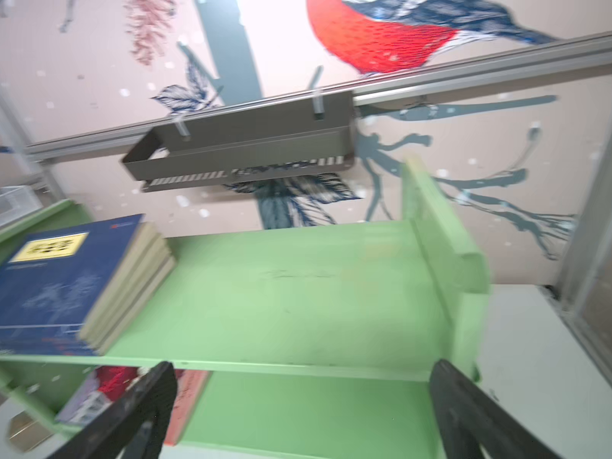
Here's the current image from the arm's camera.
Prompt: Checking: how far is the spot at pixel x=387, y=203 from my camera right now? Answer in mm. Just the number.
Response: 561

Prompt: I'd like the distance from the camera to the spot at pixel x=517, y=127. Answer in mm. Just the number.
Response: 436

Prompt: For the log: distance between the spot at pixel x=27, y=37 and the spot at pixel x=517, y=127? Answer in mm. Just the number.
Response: 965

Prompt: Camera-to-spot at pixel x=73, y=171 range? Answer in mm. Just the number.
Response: 676

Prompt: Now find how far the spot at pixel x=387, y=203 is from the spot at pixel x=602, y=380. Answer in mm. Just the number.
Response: 416

